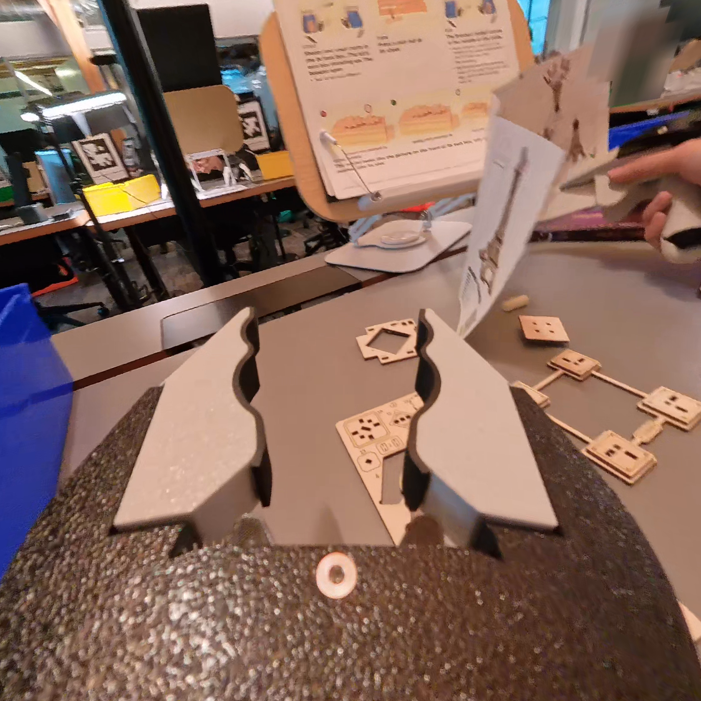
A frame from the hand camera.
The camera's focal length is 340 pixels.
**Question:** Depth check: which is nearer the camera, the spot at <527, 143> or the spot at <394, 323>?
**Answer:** The spot at <527, 143>.

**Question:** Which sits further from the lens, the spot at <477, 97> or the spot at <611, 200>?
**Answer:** The spot at <477, 97>.

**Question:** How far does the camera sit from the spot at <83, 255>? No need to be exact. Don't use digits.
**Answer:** Fifty-six inches.

